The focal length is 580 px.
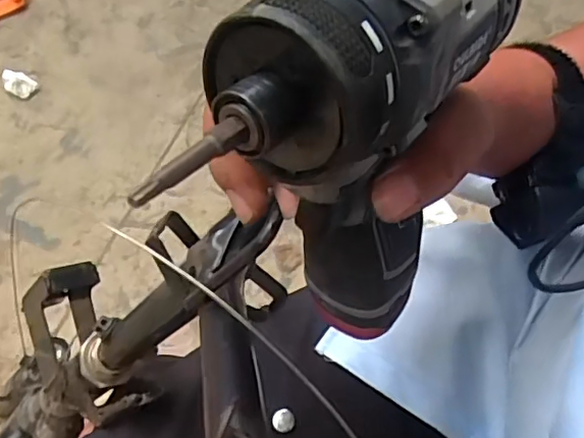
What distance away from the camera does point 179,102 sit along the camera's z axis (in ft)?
4.184

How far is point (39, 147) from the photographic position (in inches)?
47.65

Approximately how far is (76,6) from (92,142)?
1.374 feet

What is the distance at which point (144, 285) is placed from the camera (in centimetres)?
103.4

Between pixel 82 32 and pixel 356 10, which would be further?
pixel 82 32

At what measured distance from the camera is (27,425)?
60.0cm

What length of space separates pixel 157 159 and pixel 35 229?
0.913 feet

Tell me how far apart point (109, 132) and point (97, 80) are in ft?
0.427

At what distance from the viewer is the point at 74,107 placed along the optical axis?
123.0 centimetres

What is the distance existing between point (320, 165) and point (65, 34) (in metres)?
1.395

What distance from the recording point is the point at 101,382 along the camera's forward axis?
440mm

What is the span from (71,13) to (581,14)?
1.251 meters

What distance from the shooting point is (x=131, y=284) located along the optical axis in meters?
1.049

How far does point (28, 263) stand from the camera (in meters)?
1.067

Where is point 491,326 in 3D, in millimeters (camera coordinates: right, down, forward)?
(140, 75, 411)

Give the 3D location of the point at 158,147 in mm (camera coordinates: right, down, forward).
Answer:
(-289, -156, 1234)

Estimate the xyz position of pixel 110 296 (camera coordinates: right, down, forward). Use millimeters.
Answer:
(-328, 139, 1037)

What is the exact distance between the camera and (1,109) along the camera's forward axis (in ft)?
4.037

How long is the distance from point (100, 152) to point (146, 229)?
21.7cm
